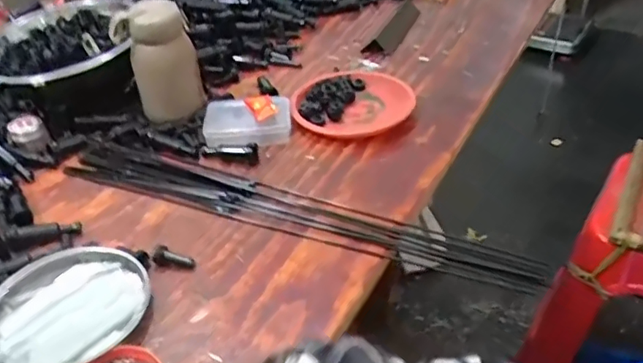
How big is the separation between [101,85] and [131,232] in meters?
0.246

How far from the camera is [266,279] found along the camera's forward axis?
0.521m

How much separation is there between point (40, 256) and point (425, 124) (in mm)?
455

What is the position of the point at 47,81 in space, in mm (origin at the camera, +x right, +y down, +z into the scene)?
(-350, -127, 730)

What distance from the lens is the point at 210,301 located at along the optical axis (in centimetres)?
50.2

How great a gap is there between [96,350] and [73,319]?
0.164ft

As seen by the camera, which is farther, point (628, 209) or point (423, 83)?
point (628, 209)

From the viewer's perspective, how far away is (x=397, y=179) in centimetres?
66.1

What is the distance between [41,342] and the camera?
0.475m

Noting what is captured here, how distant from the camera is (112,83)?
73.3 cm

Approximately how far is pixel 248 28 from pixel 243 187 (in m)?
0.392

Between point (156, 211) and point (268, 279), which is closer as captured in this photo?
point (268, 279)

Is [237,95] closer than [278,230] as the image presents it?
No

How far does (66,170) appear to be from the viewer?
69.0 cm

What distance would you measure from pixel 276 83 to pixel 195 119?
0.530 ft

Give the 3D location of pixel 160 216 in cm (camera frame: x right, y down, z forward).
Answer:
(-16.8, 3.6, 59.7)

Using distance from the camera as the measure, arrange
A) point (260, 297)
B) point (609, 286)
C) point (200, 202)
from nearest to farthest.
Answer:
point (260, 297) → point (200, 202) → point (609, 286)

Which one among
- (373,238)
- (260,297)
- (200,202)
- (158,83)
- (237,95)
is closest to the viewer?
(260,297)

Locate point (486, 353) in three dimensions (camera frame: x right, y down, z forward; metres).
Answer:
(0.420, 0.437, 1.454)

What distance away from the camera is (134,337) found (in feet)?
1.572

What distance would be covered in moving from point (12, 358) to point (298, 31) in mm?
650

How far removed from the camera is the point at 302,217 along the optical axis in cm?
58.5

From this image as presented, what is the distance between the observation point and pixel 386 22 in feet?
3.126
